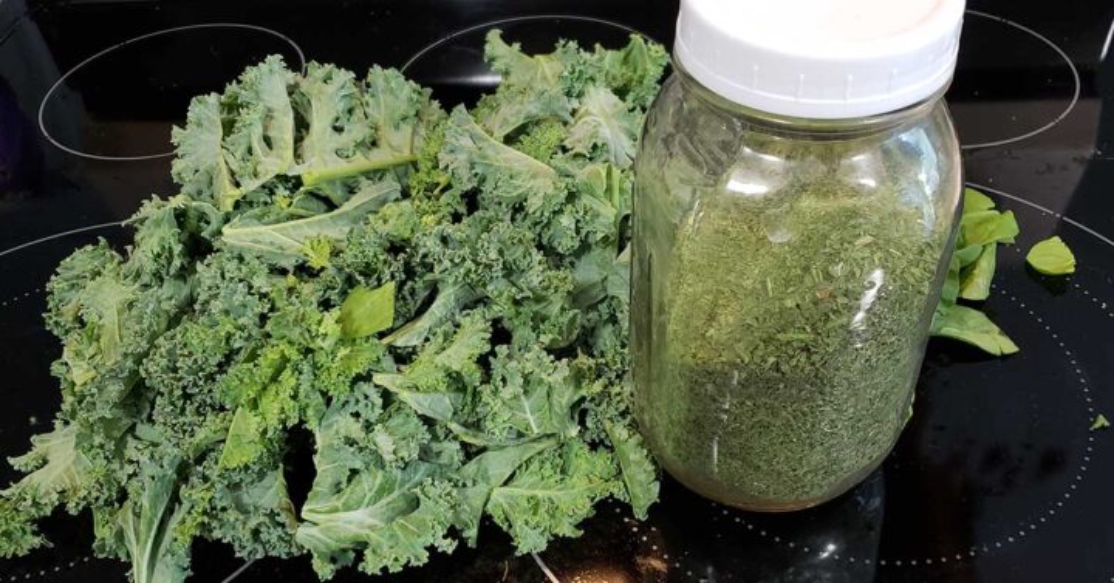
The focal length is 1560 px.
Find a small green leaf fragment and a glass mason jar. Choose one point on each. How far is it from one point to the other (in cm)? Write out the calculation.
Small green leaf fragment: pixel (972, 328), depth ≈ 62.0 cm
Glass mason jar: pixel (783, 288), depth ≈ 50.0 cm
Gap across the image ≈ 9.4 cm
Depth gap = 62.0 − 50.0 = 12.0 cm
Distance = √(gap across the image² + depth gap²) = √(9.4² + 12.0²) = 15.2 cm
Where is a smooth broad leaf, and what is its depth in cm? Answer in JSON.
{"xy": [307, 228], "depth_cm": 58.5}
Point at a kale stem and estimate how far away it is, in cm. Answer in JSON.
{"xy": [353, 169], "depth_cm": 60.5}
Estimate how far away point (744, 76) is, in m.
0.456
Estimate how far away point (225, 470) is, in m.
0.536
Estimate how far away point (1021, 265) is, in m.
0.659
